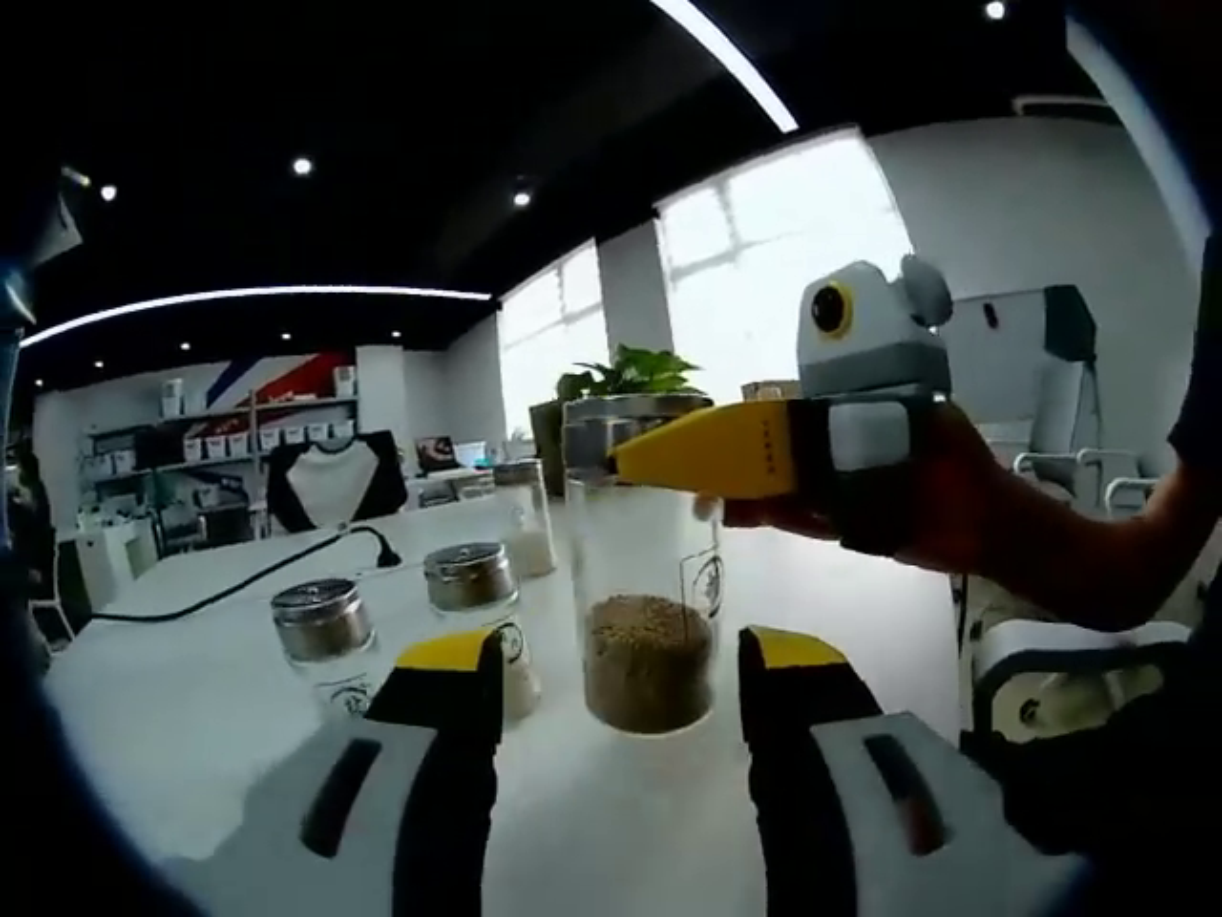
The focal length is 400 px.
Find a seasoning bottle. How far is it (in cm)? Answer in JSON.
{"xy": [646, 558], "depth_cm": 11.8}
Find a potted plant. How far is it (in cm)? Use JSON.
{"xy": [638, 371], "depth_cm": 98.3}
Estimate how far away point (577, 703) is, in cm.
17.9
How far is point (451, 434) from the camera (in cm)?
514.4
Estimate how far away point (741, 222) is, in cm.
227.9
